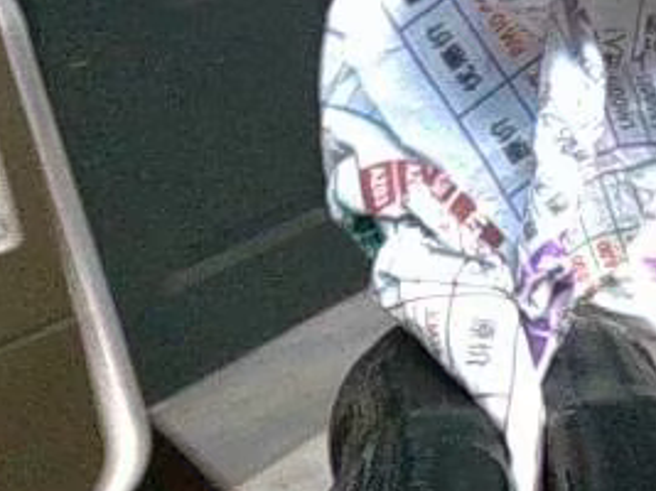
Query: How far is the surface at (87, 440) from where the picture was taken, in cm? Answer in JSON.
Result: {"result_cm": 38.1}
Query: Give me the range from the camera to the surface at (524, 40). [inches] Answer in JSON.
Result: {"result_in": 3.4}
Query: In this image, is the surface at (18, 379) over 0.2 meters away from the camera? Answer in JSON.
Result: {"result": true}
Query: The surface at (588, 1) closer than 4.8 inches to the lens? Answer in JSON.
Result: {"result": true}
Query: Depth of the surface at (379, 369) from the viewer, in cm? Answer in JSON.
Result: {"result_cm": 8.1}
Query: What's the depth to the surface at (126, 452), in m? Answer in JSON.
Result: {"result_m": 0.393}
